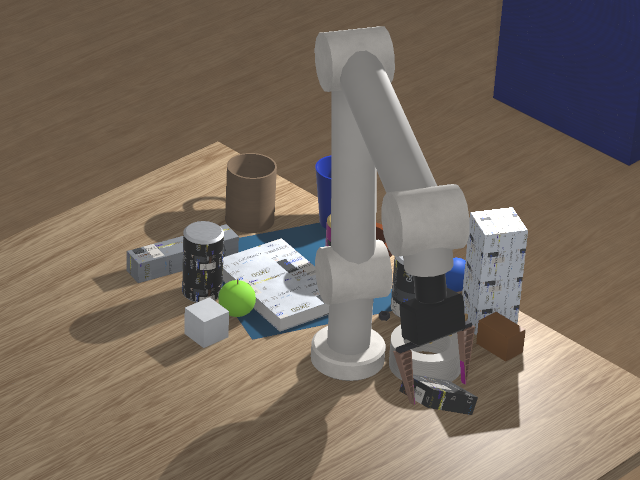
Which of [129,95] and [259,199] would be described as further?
[129,95]

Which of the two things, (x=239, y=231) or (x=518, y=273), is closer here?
(x=518, y=273)

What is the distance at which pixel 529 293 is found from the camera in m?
5.54

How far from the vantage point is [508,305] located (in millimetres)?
3943

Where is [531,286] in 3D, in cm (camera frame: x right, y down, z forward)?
(48.1, 10.6, 556.2)

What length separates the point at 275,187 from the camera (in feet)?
13.69

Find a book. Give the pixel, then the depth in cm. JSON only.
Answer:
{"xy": [278, 283], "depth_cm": 400.9}

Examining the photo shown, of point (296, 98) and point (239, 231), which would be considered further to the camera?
point (296, 98)

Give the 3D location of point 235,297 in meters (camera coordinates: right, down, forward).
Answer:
(-0.136, 0.092, 3.931)

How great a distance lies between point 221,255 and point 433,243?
27.80 inches

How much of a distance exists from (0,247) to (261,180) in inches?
17.80

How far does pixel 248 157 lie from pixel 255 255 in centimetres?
20.5

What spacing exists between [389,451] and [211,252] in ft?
1.58

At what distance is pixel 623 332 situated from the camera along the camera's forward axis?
17.799ft

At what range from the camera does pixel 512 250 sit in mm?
3885

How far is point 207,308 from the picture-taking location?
389.4 centimetres

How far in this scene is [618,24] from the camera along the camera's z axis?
5883 mm

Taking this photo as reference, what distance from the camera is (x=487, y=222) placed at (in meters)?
3.88
